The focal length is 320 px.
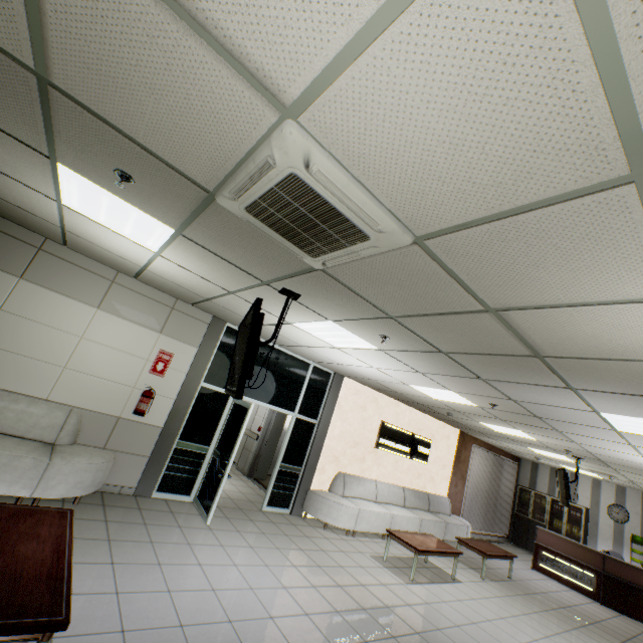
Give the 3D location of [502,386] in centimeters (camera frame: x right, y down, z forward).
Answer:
(248, 88, 439)

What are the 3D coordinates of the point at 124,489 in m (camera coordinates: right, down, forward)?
(-3.23, 2.75, 5.25)

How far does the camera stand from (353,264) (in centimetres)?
254

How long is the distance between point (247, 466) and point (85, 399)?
17.5 feet

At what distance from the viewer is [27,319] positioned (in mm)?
4645

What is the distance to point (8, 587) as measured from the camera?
6.64 feet

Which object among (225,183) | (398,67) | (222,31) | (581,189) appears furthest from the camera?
(225,183)

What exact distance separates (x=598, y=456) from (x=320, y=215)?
8.93 m

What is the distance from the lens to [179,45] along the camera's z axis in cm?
129

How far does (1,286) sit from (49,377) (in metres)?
1.41

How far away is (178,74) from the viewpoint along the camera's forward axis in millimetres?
1424

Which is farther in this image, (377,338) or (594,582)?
(594,582)

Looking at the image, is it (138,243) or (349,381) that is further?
(349,381)

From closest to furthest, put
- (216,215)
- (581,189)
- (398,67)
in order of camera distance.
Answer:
(398,67), (581,189), (216,215)

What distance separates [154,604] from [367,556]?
436 cm

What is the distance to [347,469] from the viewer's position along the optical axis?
8.09 meters

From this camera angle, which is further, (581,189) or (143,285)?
(143,285)

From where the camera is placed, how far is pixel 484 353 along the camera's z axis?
3.43 metres

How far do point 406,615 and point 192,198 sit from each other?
5.83 meters

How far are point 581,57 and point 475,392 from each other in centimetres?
502

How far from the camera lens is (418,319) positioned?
3160mm

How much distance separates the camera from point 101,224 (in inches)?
139

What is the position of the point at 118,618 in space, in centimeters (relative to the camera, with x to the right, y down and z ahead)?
(-175, 256, 277)
